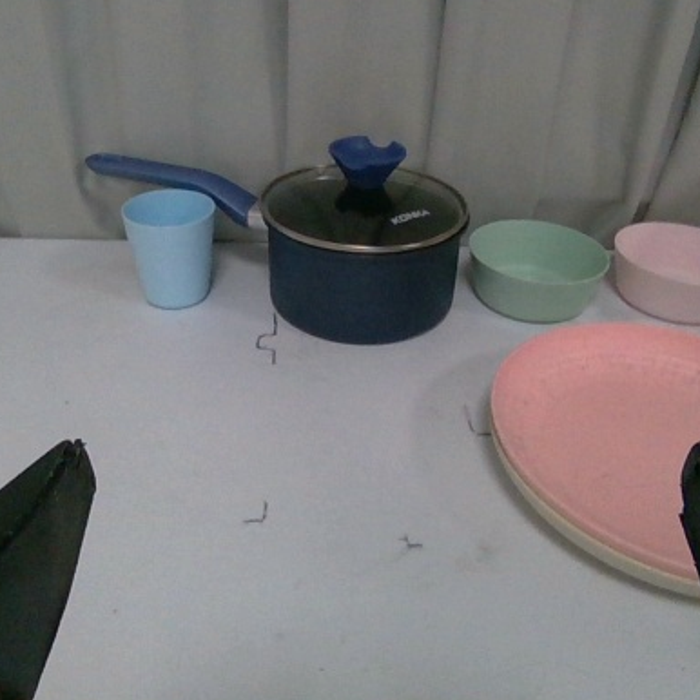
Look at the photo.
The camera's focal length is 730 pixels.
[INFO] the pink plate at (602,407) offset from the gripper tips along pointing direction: 12.5 inches.
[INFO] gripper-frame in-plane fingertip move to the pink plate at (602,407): 7.8 inches right, 9.8 inches down.
